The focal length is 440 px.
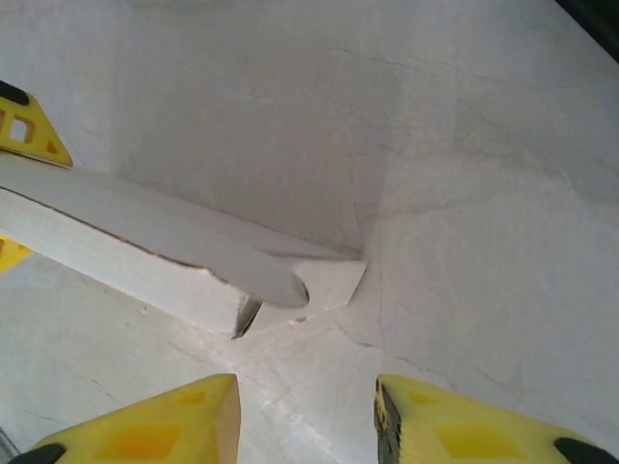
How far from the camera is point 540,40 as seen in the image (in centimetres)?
23.3

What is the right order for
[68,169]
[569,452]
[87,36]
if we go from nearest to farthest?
[569,452], [68,169], [87,36]

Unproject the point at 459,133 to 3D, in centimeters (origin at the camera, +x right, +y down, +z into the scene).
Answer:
(8.3, -5.5, 24.4)

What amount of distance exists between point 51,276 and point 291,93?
23.8 cm

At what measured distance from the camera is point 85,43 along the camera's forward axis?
35.0cm

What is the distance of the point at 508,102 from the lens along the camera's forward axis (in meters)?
0.236

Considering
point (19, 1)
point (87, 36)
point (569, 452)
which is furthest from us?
point (19, 1)

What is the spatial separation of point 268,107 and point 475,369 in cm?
20.0

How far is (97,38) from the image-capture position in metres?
0.345

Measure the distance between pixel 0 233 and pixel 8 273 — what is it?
229 millimetres

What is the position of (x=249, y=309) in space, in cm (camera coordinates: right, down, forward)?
(-1.8, 2.3, 13.2)

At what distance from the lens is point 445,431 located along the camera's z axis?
70 millimetres

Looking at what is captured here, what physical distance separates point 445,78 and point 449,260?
0.339 ft

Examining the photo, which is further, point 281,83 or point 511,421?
point 281,83

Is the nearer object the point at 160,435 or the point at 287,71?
the point at 160,435

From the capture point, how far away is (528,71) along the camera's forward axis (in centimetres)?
23.4

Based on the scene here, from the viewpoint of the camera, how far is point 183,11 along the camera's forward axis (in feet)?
1.041

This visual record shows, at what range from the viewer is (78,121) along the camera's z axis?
345mm

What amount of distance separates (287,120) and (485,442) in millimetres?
239

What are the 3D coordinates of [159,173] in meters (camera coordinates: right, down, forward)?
(-0.108, -0.042, 0.312)

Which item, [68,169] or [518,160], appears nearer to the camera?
[68,169]

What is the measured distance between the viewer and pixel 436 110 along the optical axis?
0.249 metres

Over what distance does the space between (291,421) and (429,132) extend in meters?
0.189
